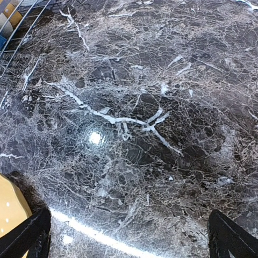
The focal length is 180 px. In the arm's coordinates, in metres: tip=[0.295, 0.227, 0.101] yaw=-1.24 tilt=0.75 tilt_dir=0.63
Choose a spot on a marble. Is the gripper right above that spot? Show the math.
Marble: pixel (128, 226)
Spot straight below the gripper: (153, 202)
Offset right in the picture ~ -0.027 m
Offset up in the picture ~ -0.027 m
Picture right, in the arm's axes = (cos(yaw), sin(yaw)) = (cos(-1.24), sin(-1.24)) = (0.325, -0.946)
Picture up, in the arm's axes = (-sin(yaw), cos(yaw)) = (0.946, 0.325)
Move = offset right * picture right + offset up * picture up = -0.027 * (0.325, -0.946) + (-0.027) * (0.946, 0.325) = (-0.034, 0.017) m
Target = tip + move = (0.295, 0.227) + (-0.034, 0.017) = (0.261, 0.244) m
Distance to move = sqrt((-0.034)**2 + 0.017**2) = 0.038 m
Lined up (within 0.02 m)? 0.038 >= 0.02, so no
